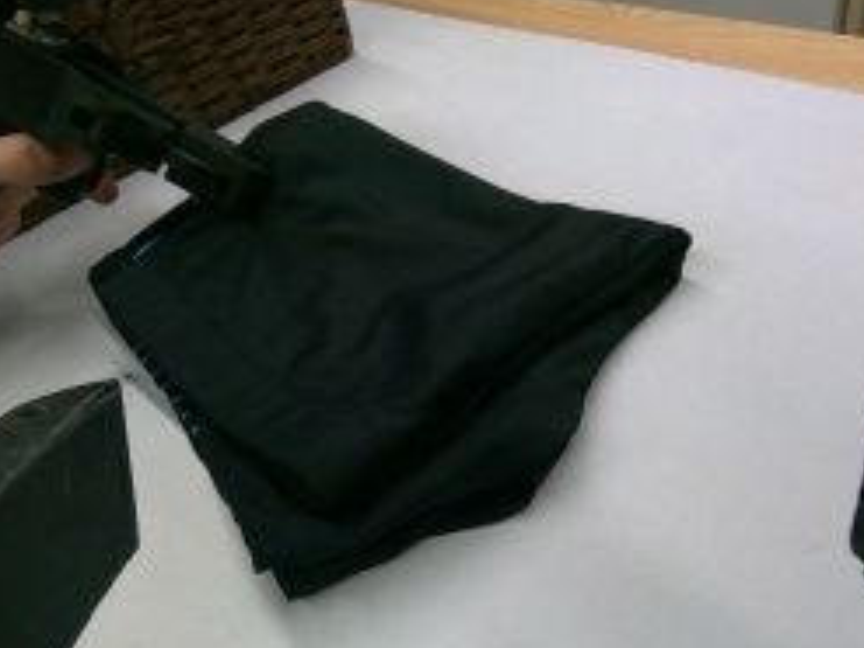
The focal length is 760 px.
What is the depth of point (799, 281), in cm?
26.3
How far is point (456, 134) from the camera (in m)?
0.393
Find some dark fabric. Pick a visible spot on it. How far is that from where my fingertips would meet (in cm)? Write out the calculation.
Where the fingertips would meet: pixel (482, 397), depth ≈ 11.2 cm
Dark fabric: pixel (376, 327), depth ≈ 25.7 cm
Forward = object depth − fingertip depth = 25.7 − 11.2 = 14.5 cm
Right of the fingertips ≈ -2.4 cm
Down from the fingertips ≈ -1.5 cm
Straight-line distance = √(forward² + right² + down²) = √(14.5² + (-2.4)² + (-1.5)²) = 14.8 cm
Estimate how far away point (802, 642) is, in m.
0.178
